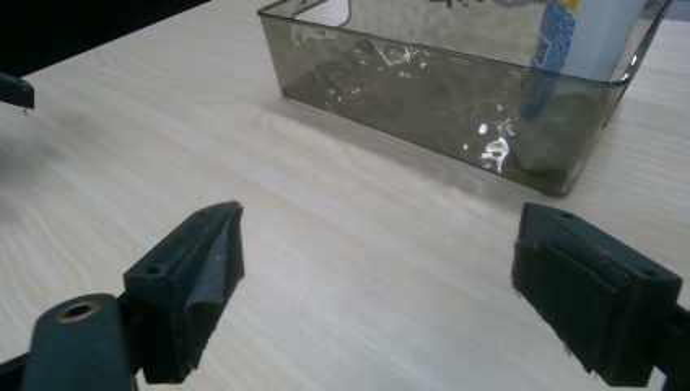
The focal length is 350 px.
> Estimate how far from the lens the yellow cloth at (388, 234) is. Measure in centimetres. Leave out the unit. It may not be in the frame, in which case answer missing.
missing
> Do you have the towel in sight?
no
